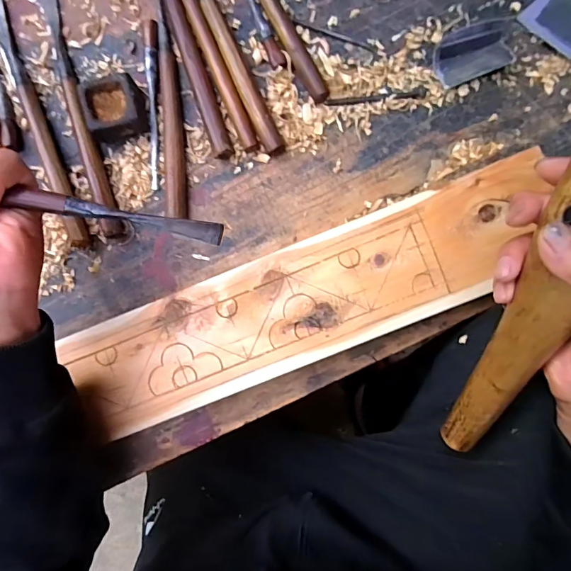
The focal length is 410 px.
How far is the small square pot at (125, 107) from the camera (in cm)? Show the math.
Edges: (106, 76), (124, 140)
Real span ≈ 6.0 cm
Span in pixels = √((124 - 106)² + (140 - 76)²) = 66 px
Distance = focal length · real span / span in pixels = 410 · 6.0 / 66 = 37.3 cm
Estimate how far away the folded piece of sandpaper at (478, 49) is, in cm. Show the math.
Edges: (432, 66), (505, 37)
Real span ≈ 6.9 cm
Span in pixels = √((505 - 432)² + (66 - 37)²) = 79 px
Distance = focal length · real span / span in pixels = 410 · 6.9 / 79 = 35.8 cm
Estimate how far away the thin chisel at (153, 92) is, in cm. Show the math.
Edges: (149, 19), (152, 189)
Real span ≈ 15.6 cm
Span in pixels = √((152 - 149)² + (189 - 19)²) = 170 px
Distance = focal length · real span / span in pixels = 410 · 15.6 / 170 = 37.6 cm
